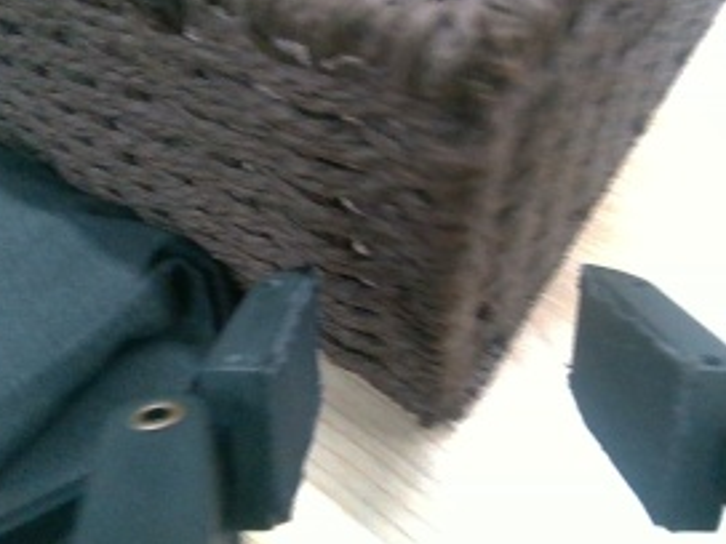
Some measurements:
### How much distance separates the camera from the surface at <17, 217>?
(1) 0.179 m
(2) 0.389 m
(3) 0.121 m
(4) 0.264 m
1

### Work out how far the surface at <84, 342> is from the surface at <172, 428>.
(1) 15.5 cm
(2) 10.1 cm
2

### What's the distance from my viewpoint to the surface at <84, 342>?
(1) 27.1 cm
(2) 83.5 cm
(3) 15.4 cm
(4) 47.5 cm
3

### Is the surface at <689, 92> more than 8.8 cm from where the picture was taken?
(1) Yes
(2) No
1

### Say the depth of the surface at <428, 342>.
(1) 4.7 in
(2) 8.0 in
1

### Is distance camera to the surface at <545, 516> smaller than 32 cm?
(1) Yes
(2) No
1

